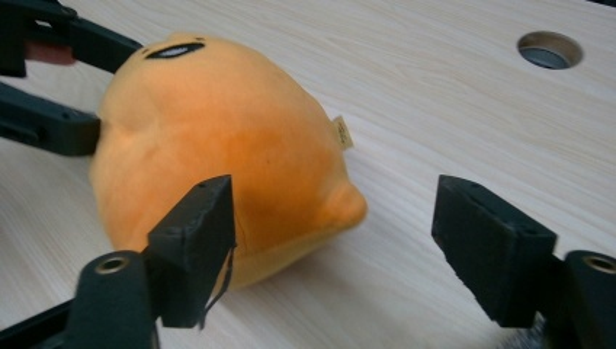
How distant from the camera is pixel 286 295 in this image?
0.185 metres

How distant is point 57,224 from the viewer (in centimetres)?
22.4

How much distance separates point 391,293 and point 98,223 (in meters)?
0.203

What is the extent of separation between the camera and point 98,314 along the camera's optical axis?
51 mm

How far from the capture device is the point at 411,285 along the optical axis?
18.1 cm

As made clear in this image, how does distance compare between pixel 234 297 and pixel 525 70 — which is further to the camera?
pixel 525 70

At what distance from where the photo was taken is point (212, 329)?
179mm

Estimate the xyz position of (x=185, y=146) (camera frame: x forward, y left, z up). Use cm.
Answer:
(11.5, 4.4, 1.0)

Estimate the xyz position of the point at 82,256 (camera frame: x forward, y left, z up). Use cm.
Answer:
(21.0, 15.1, -5.5)

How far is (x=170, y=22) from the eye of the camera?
34.1cm

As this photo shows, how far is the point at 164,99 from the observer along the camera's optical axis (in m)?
0.132

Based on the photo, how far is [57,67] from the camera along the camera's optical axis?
1.046 feet

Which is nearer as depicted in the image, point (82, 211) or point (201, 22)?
point (82, 211)

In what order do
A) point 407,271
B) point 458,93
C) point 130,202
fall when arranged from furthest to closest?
1. point 458,93
2. point 407,271
3. point 130,202

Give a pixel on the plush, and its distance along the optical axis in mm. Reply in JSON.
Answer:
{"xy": [218, 153], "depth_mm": 107}

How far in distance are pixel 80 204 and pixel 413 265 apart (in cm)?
23.7

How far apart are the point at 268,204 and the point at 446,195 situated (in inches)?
2.40
